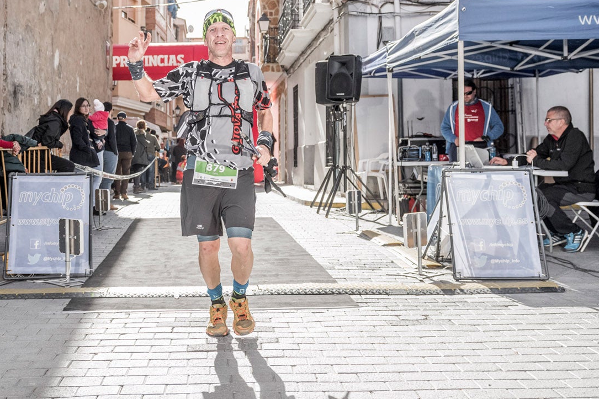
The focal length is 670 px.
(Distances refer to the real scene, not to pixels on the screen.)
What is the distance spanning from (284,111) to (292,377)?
2506 centimetres

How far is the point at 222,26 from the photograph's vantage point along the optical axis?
4.21 meters

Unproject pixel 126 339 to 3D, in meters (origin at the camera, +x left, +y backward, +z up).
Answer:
(1.06, -4.11, -0.85)

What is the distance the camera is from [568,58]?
363 inches

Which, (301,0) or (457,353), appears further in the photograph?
(301,0)

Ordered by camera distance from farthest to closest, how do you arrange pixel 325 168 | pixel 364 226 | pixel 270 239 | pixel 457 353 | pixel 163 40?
pixel 163 40 > pixel 325 168 > pixel 364 226 > pixel 270 239 > pixel 457 353

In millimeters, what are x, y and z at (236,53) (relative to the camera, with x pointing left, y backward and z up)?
(418, -4360, 960)

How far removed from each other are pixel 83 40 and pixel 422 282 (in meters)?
16.6

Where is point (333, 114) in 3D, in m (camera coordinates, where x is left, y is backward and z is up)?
(-0.55, -11.45, 1.44)

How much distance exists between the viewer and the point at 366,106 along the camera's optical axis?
46.7 ft

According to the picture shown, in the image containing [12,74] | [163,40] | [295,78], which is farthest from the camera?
[163,40]

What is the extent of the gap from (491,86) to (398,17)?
8.14ft

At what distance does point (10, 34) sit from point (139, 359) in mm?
10345

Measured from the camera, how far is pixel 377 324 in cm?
461

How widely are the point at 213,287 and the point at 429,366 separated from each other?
134cm

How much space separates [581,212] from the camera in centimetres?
807

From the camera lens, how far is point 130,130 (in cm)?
1503

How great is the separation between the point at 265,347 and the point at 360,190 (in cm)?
622

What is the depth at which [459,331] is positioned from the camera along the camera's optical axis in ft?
14.8

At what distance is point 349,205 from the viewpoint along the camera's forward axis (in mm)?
10877

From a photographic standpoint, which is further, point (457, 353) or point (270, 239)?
point (270, 239)

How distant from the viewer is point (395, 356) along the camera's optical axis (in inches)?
156
